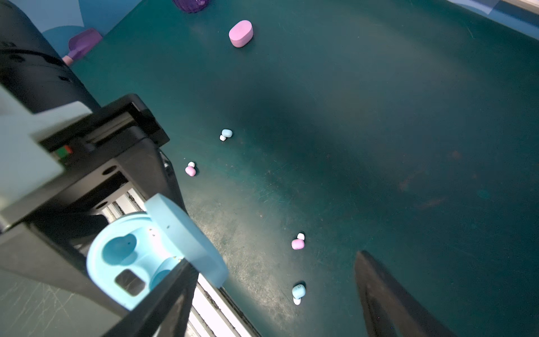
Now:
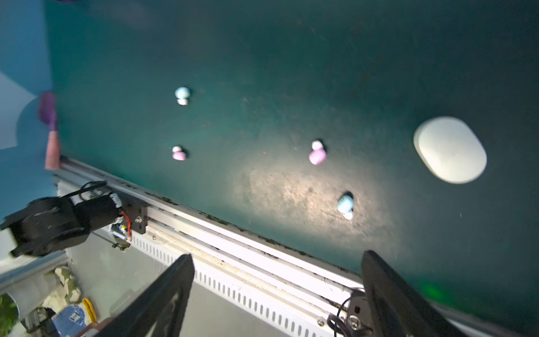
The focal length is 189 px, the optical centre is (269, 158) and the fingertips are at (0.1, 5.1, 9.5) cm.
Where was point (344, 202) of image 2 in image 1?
[299, 289]
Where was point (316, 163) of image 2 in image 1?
[295, 248]
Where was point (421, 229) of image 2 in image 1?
out of view
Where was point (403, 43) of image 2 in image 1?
[374, 212]
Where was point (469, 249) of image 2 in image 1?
out of view
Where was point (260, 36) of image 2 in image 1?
[300, 145]
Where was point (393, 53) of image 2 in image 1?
[367, 213]
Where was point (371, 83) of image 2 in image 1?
[349, 220]
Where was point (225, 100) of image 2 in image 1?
[254, 161]
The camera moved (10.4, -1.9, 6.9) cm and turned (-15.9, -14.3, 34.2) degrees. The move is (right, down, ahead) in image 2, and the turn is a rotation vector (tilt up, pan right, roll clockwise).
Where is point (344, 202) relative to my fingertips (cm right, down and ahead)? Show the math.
Match in image 1: (299, 289)
Lens distortion: small, but non-square pixels can throw off triangulation
Estimated depth: about 23.4 cm
Right of the camera: about 9.2 cm
Down from the camera: about 5.1 cm
From the fingertips = (right, down, depth) - fingertips = (9.2, 5.1, 23.4) - (0.1, 5.1, 9.5) = (9.1, 0.0, 13.9) cm
Between the fingers? no
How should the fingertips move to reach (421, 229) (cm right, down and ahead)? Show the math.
Match in image 1: out of view, so can't triangulate
Estimated depth: about 21.3 cm
Right of the camera: about 17.1 cm
Down from the camera: about 7.5 cm
From the fingertips = (right, down, depth) - fingertips = (17.1, 7.5, 21.3) - (0.1, 5.1, 9.5) = (17.0, 2.4, 11.8) cm
Between the fingers? no
